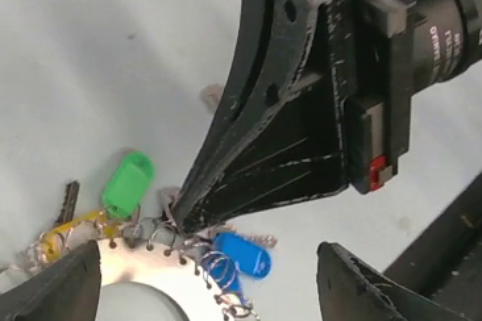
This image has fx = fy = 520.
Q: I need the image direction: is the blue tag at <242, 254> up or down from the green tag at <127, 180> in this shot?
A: down
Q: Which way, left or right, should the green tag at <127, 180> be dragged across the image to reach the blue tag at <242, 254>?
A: right
